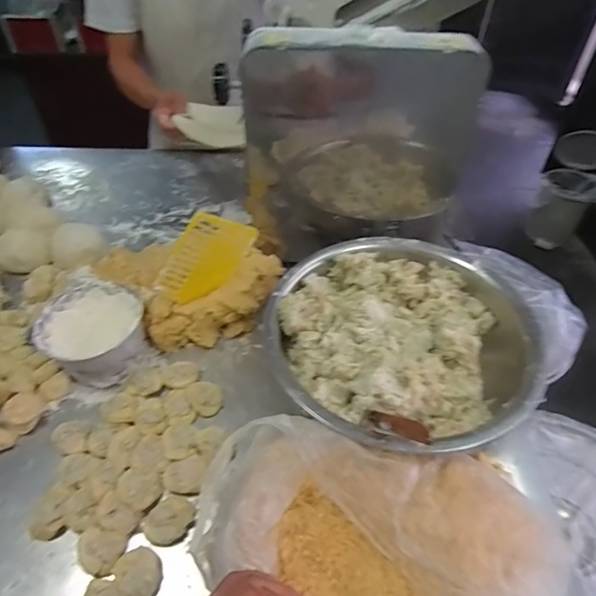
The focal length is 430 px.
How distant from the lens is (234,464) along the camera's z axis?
560 mm

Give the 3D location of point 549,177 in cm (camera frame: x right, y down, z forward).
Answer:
(130.3, -62.3, 224.5)

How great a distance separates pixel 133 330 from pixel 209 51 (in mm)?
751

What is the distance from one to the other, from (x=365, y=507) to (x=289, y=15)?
0.873 metres

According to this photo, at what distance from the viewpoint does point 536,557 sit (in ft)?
1.424

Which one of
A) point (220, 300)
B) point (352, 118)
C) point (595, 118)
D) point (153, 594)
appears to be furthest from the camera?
point (595, 118)

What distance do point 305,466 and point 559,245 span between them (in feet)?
7.418

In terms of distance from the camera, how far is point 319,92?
1.440m

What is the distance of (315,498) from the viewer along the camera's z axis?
51.2 centimetres

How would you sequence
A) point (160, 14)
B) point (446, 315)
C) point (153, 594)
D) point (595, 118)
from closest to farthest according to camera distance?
point (153, 594) → point (446, 315) → point (160, 14) → point (595, 118)

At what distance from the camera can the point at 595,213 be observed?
2124 millimetres

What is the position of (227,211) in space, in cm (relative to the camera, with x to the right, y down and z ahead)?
(-17.0, -20.7, 104.2)

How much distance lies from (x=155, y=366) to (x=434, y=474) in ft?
1.472

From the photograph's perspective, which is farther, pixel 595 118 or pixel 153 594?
pixel 595 118

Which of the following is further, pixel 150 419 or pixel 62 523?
pixel 150 419

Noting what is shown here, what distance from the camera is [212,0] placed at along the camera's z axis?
0.982 metres

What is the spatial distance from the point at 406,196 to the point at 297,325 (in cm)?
39.8

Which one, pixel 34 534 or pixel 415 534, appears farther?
pixel 34 534

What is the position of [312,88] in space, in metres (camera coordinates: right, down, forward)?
(0.048, -0.684, 1.420)

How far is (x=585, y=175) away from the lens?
6.965 ft

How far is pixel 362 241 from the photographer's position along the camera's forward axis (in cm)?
76.6

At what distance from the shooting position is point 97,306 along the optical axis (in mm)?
714

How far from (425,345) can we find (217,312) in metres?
0.337
